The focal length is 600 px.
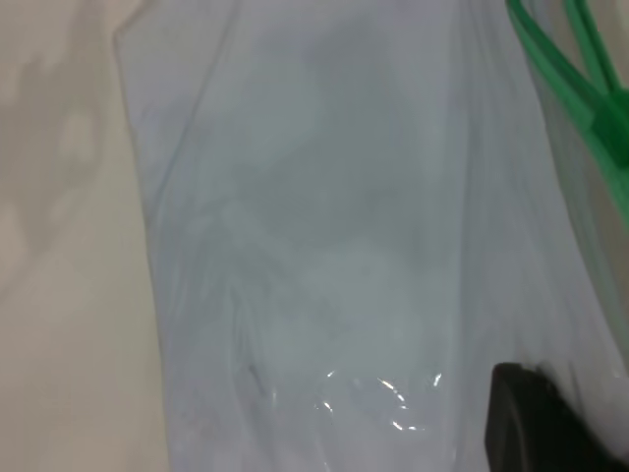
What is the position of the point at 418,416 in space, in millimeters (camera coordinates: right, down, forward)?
(34, 54, 186)

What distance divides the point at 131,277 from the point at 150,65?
0.12m

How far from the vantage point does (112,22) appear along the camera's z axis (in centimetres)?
36.1

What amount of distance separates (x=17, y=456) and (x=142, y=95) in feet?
0.67

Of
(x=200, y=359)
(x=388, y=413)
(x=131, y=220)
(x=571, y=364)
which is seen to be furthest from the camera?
(x=131, y=220)

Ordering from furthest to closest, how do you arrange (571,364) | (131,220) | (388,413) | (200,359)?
(131,220) > (200,359) > (388,413) > (571,364)

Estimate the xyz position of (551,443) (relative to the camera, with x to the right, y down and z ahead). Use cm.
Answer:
(3.7, 3.1, 9.3)

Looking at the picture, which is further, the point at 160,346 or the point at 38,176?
the point at 38,176

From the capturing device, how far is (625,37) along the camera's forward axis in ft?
0.56

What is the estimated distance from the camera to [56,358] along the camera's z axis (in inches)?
12.51

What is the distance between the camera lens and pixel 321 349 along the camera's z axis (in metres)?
0.21

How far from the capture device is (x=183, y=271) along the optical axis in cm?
26.2

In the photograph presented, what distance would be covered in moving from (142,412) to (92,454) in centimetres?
3.7

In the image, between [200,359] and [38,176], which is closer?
[200,359]

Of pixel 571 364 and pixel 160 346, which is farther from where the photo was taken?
pixel 160 346

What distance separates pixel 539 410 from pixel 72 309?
0.27 m

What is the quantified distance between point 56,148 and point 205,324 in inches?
7.34

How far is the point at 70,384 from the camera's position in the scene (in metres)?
0.31

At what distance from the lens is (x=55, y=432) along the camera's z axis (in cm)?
30.5

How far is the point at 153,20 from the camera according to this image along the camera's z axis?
33.8cm

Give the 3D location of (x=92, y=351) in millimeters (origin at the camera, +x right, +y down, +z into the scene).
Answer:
(-109, 56, 303)

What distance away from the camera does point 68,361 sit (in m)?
0.31

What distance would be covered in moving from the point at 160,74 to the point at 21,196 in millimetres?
130
